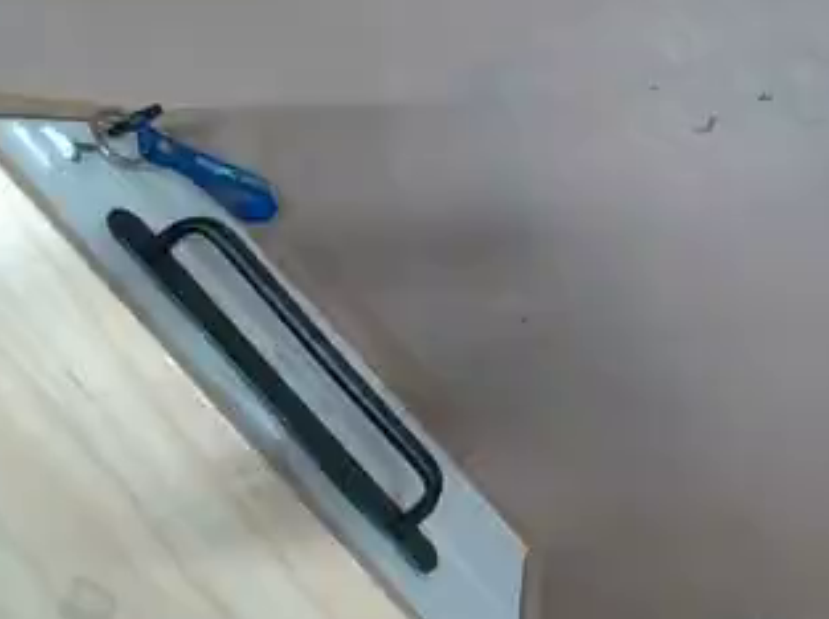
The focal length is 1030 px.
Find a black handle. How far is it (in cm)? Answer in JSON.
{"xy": [401, 522], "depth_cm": 45.2}
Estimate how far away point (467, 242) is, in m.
0.593
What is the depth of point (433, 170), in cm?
58.6
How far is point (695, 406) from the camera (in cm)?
60.5
